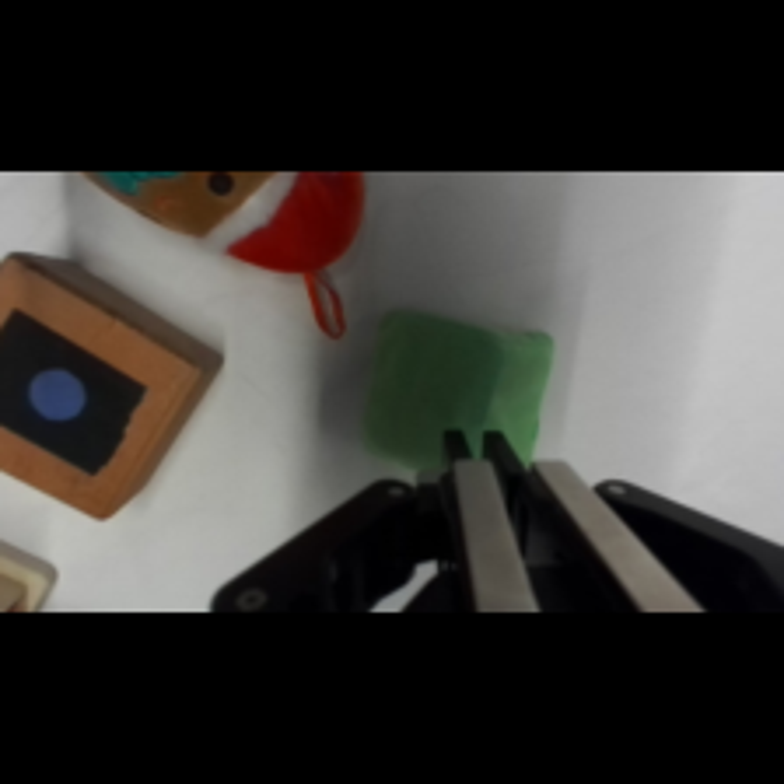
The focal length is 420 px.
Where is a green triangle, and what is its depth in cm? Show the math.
Pixel: (460, 393)
Edges: (371, 381), (536, 412)
Apparent size = √((536 - 371)² + (412 - 381)²) = 168 px
Physical size ≈ 8.6 cm
Distance = focal length · physical size / apparent size = 420 · 8.6 / 168 = 21.5 cm
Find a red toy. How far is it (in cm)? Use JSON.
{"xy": [302, 222], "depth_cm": 16.5}
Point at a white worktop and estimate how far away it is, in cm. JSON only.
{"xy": [666, 316], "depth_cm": 24.6}
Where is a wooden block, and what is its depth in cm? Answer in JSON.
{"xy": [85, 393], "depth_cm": 18.3}
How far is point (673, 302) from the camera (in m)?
0.24
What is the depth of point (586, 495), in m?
0.10
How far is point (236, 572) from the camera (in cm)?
24.6
